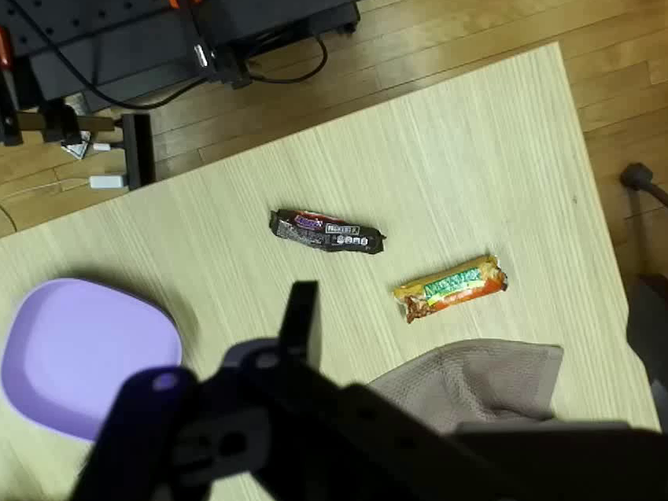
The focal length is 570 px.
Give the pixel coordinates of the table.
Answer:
(473, 139)

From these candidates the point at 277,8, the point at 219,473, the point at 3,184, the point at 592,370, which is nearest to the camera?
the point at 219,473

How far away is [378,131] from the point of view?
0.626 meters

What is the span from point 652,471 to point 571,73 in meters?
1.410

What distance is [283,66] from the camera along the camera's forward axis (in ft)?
4.334

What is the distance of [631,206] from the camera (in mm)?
1390

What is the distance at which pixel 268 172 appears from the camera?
63.7cm

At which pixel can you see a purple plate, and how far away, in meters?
(88, 351), 0.685 meters

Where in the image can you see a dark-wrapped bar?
(327,230)

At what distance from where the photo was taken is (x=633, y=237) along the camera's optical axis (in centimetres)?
140.8

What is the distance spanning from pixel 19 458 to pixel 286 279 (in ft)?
1.276

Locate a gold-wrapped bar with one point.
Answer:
(452, 289)

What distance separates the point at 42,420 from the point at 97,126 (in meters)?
0.795

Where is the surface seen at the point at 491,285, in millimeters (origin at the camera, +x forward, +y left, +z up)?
(643, -179, -39)

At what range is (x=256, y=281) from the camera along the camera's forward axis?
667mm

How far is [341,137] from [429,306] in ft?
0.703

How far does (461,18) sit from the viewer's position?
1.289 metres

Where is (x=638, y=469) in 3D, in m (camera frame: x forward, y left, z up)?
(0.084, -0.045, -0.033)

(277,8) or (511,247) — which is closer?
(277,8)

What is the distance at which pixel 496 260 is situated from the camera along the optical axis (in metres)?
0.646

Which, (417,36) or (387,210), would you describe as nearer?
(387,210)

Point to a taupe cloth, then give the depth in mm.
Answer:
(477, 376), 683 mm
